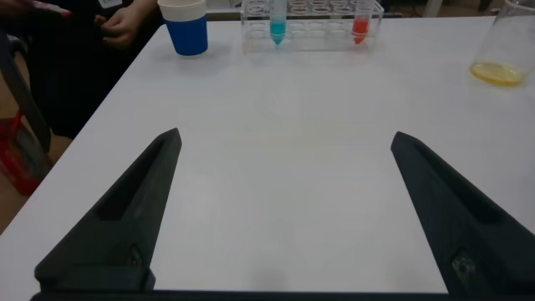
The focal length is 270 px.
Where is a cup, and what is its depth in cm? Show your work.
Pixel: (186, 44)
Edges: (167, 28), (205, 27)
Span in pixels = sqrt((205 - 167)^2 + (28 - 27)^2) = 38 px
True span: about 6.2 cm
Distance = focal length * true span / span in pixels = 270 * 6.2 / 38 = 44.1 cm
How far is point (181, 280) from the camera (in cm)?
21.3
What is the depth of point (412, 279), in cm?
21.1
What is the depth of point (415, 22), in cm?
58.6
